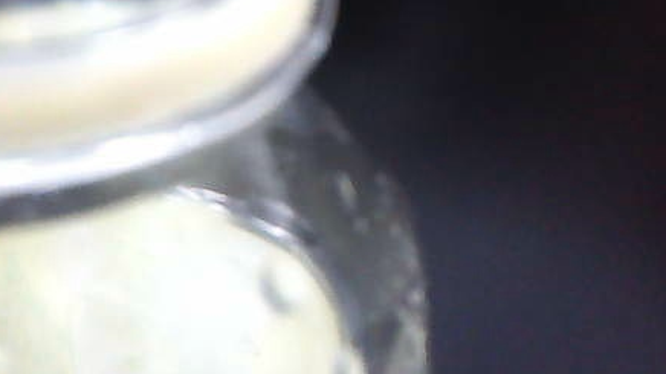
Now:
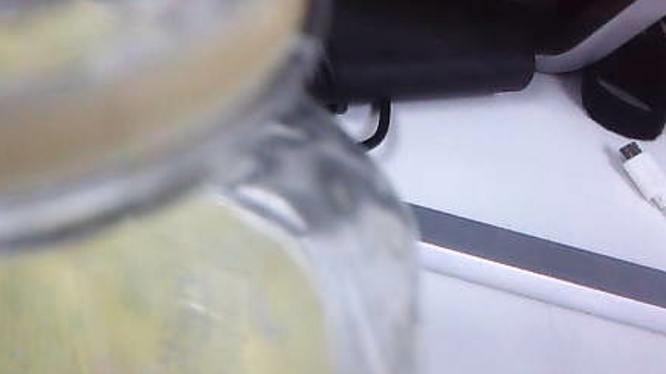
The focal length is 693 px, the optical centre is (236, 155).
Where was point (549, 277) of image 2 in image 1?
out of view
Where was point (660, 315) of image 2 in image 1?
out of view
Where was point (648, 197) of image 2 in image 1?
out of view
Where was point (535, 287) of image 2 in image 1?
out of view
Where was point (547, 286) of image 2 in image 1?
out of view
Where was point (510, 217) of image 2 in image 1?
out of view
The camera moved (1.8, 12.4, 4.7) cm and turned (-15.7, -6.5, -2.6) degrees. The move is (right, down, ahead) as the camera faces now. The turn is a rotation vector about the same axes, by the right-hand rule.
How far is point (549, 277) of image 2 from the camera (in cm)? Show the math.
In image 1: out of view, so can't triangulate
Depth ≈ 20.4 cm
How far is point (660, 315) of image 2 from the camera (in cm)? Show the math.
In image 1: out of view, so can't triangulate
Depth ≈ 20.1 cm
